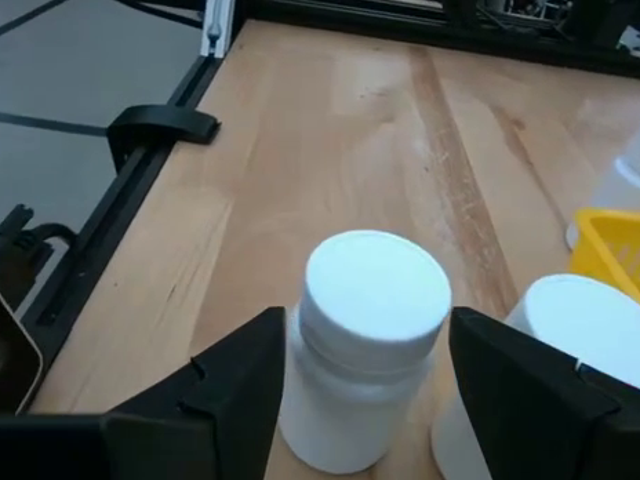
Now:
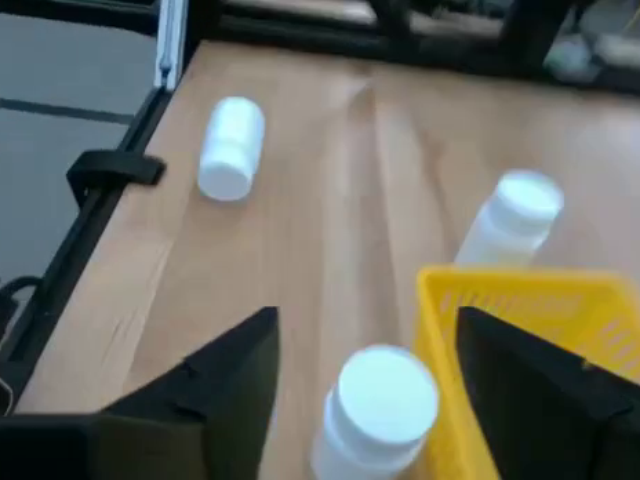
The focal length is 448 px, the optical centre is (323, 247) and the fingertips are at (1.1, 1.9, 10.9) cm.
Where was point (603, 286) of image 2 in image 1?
out of view
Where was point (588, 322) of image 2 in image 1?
out of view
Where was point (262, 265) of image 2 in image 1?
[341, 227]
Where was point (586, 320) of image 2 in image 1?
out of view
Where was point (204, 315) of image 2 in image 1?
[275, 277]
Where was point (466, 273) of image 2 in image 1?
out of view
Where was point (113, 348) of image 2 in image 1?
[170, 309]
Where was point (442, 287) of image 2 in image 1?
[613, 234]
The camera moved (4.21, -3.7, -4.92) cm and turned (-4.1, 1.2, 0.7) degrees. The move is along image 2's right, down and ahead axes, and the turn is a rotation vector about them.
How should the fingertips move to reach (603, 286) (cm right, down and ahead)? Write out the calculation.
Match in image 1: out of view, so can't triangulate
Depth by eye ≈ 22.5 cm
Right of the camera = (x - centre x) × depth / focal length = (603 - 323) × 22.5 / 448 = 14.1 cm
Down from the camera = (y - centre y) × depth / focal length = (286 - 247) × 22.5 / 448 = 2.0 cm
From the fingertips = (right, down, depth) - fingertips = (14.1, 2.0, 22.5) - (1.1, 1.9, 10.9) = (13.0, 0.1, 11.6) cm
Would the fingertips close on that exact spot? no
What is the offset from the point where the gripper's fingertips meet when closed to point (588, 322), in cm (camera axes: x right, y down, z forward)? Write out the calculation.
Match in image 1: out of view, so can't triangulate
Depth by eye ≈ 23.3 cm
Right of the camera = (x - centre x) × depth / focal length = (588 - 323) × 23.3 / 448 = 13.8 cm
Down from the camera = (y - centre y) × depth / focal length = (322 - 247) × 23.3 / 448 = 3.9 cm
From the fingertips = (right, down, depth) - fingertips = (13.8, 3.9, 23.3) - (1.1, 1.9, 10.9) = (12.7, 2.0, 12.4) cm
Would the fingertips close on that exact spot? no
